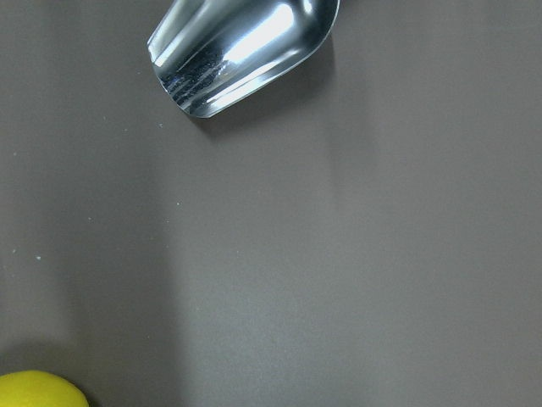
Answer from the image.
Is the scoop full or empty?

The scoop looks empty.

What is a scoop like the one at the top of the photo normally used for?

It is normally used for picking up and moving loose dry goods such as grain, flour or ice.

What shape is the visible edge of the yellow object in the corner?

Its visible edge is rounded and curved.

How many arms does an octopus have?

An octopus has eight arms.

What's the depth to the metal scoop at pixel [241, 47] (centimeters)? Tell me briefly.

Looking through the camera, the metal scoop at pixel [241, 47] is about 28.3 cm away.

